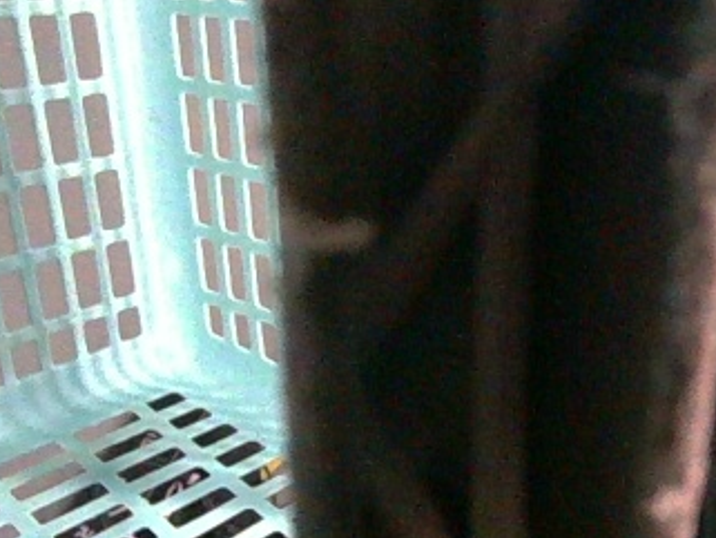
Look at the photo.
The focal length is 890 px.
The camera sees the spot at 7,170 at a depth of 0.324 meters.
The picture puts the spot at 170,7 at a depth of 0.316 meters.
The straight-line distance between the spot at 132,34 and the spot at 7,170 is 0.063 meters.
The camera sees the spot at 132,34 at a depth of 0.331 meters.
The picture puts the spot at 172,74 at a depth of 0.325 meters.
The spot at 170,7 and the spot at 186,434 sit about 0.144 meters from each other.
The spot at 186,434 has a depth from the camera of 0.318 meters.
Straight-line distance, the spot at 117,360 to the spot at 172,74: 0.108 meters.
